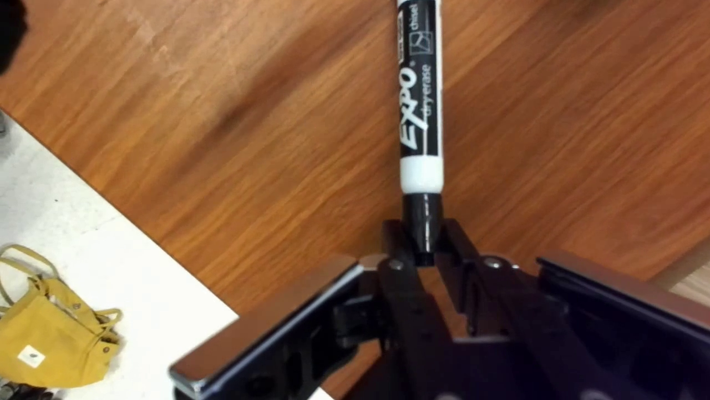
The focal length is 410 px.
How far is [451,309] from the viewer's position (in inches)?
3.89

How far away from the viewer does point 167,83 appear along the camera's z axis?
193mm

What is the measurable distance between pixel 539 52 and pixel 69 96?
223 millimetres

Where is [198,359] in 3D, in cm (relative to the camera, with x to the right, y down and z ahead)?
(-3.4, 3.4, 8.8)

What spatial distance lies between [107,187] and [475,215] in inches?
7.44

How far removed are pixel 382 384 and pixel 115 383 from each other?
1321 millimetres

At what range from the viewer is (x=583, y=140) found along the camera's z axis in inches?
7.94

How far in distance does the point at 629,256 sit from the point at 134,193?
0.862ft

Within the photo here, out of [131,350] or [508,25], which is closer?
[508,25]

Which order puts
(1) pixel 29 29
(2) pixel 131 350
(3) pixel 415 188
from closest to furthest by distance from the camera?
(3) pixel 415 188 < (1) pixel 29 29 < (2) pixel 131 350

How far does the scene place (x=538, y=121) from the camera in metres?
0.199

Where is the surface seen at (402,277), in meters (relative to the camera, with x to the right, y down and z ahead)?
(0.014, 0.023, 0.122)

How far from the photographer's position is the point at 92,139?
200 millimetres

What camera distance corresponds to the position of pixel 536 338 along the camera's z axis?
88mm

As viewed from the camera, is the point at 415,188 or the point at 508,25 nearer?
the point at 415,188

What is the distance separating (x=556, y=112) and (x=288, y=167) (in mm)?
134

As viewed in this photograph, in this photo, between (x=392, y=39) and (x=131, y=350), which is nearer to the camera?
(x=392, y=39)

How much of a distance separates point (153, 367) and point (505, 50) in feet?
4.076

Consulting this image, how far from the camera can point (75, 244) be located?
1.002 meters

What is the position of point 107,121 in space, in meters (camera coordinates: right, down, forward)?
(-0.121, -0.039, 0.197)

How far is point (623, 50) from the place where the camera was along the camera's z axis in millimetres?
190

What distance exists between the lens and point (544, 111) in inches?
7.77

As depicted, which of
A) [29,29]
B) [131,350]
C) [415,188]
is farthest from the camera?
[131,350]
